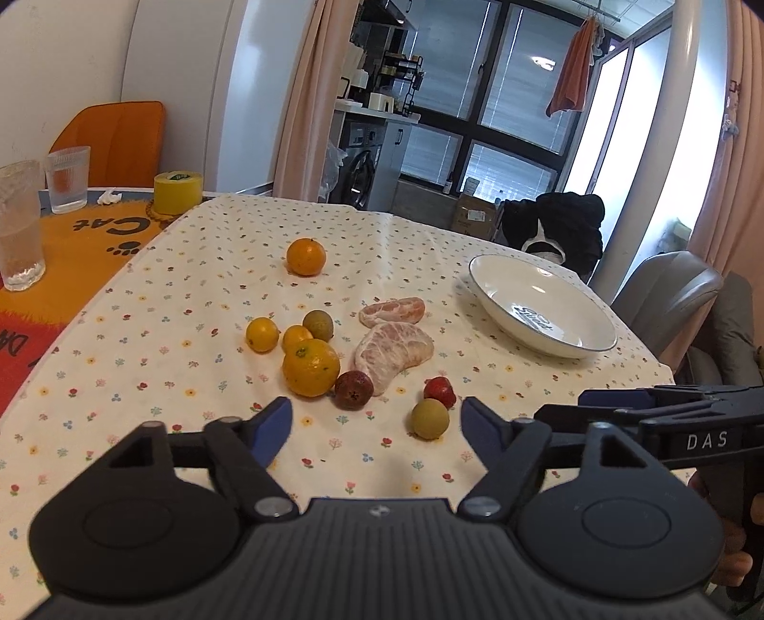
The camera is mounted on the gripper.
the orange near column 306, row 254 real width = 42 mm
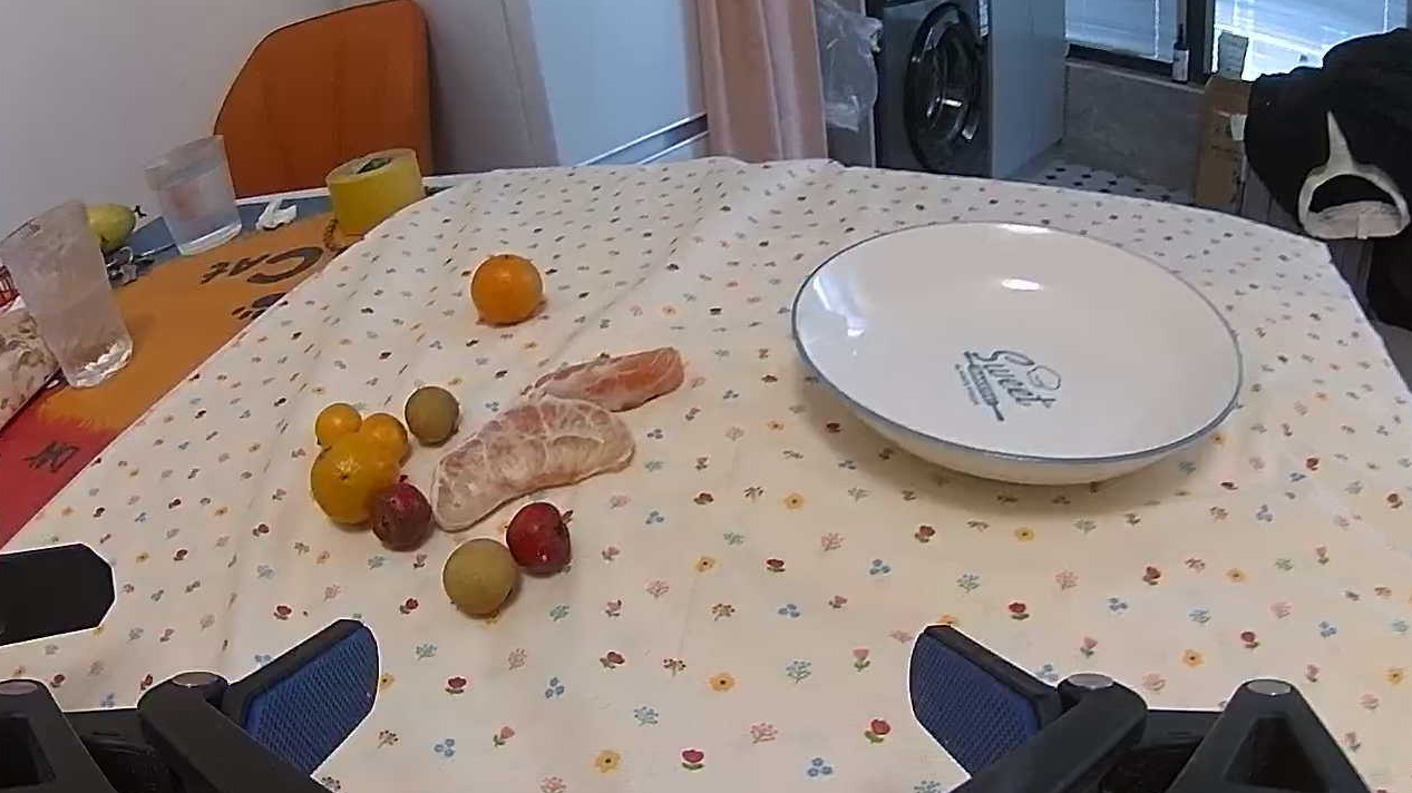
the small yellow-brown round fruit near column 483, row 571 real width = 26 mm
